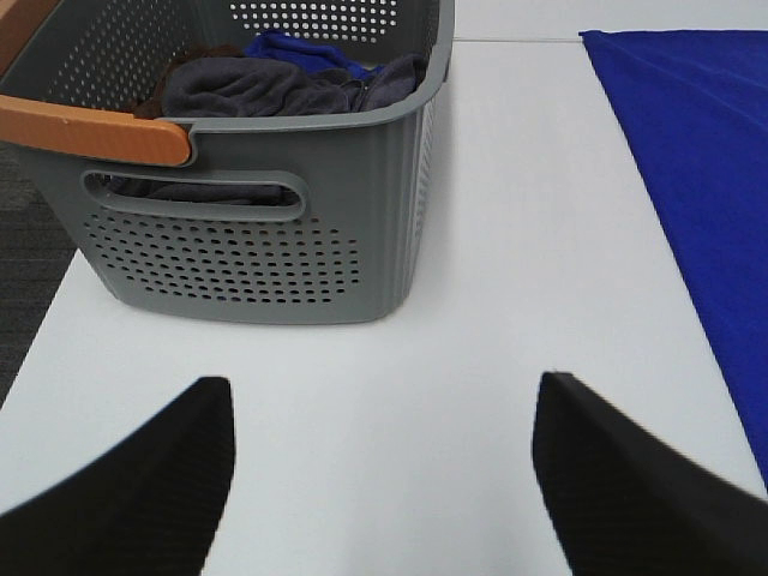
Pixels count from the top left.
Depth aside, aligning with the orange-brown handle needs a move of 0.13 meters to the left and 0.03 meters up.
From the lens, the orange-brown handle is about 0.28 meters away.
